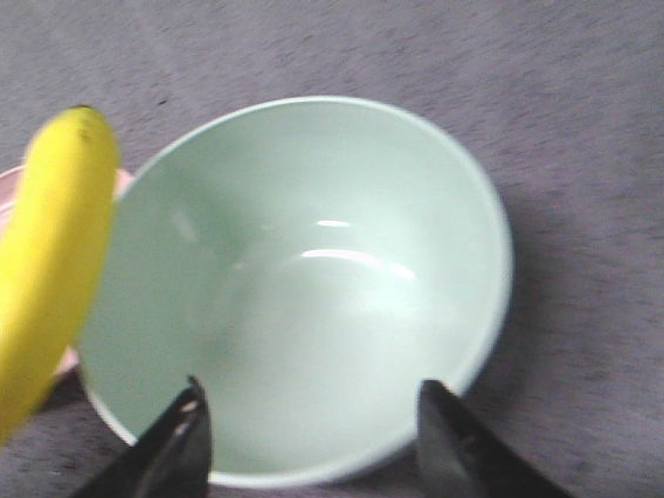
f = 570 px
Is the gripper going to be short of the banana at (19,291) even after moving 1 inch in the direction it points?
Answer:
Yep
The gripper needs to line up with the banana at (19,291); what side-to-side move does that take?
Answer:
Left 4 inches
